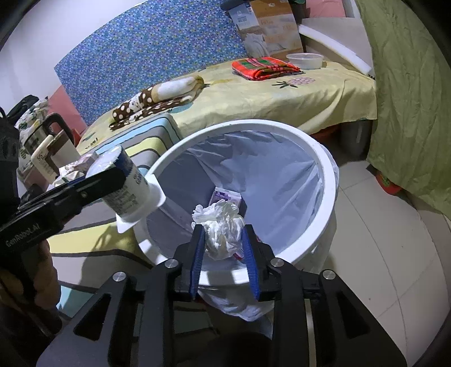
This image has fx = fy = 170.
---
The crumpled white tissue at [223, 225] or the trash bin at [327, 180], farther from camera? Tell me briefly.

The farther one is the trash bin.

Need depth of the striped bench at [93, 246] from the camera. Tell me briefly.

Looks like 0.181 metres.

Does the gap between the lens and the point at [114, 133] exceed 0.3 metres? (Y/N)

Y

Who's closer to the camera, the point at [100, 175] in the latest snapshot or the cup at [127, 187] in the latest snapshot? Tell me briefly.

The point at [100, 175] in the latest snapshot, it seems.

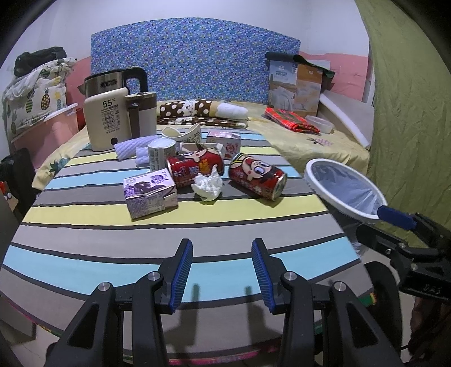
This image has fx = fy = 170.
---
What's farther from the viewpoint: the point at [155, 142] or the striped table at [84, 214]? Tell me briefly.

Looks like the point at [155, 142].

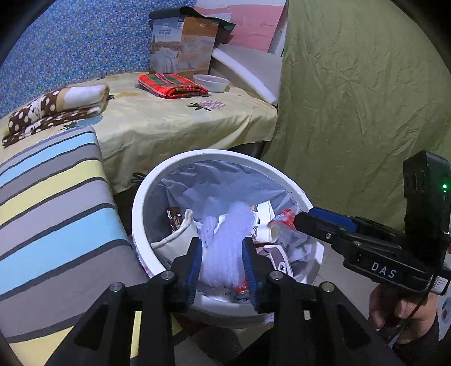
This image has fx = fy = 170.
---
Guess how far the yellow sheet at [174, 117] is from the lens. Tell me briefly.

Somewhere near 0.522 metres.

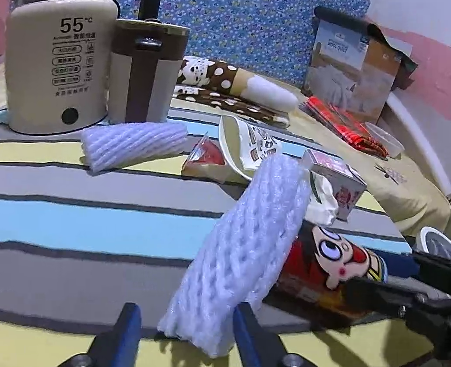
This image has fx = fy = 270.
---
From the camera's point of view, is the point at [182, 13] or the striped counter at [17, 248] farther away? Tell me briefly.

I'd go with the point at [182, 13].

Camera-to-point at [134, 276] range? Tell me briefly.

Roughly 0.149 metres.

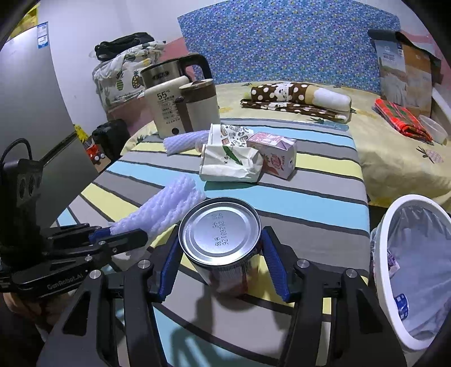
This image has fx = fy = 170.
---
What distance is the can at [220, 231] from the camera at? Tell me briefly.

It's about 0.107 metres away.

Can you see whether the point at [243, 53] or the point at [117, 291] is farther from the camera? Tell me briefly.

The farther one is the point at [243, 53].

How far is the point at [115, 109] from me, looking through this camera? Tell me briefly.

Somewhere near 1.032 metres.

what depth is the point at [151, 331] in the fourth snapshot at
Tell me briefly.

0.123 metres from the camera.

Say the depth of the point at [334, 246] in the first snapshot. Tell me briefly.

Depth: 0.531 metres.

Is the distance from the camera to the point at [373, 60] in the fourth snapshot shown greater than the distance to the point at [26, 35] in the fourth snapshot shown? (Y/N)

Y

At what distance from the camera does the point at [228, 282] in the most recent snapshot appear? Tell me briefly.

Maybe 0.110 metres.

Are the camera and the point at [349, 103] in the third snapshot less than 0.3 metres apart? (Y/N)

N

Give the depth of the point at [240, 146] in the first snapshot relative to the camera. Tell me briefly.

I'd estimate 0.288 metres.

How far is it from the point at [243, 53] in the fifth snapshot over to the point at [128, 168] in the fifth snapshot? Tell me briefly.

They're about 1.326 metres apart.

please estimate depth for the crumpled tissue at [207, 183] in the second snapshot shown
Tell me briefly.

Looks like 0.244 metres.

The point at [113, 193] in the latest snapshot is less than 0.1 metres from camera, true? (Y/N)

N

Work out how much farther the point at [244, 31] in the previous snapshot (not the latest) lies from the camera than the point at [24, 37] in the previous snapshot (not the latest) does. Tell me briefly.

Roughly 1.115 metres farther from the camera.

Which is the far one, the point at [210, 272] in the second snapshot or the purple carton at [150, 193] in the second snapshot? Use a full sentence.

My answer is the purple carton at [150, 193] in the second snapshot.

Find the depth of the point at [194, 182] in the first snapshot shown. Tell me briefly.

Roughly 0.306 metres from the viewpoint.

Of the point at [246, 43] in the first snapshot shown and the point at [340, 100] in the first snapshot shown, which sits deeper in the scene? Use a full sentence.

The point at [246, 43] in the first snapshot shown is further away.

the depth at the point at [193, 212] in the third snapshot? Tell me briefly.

Somewhere near 0.319 metres.

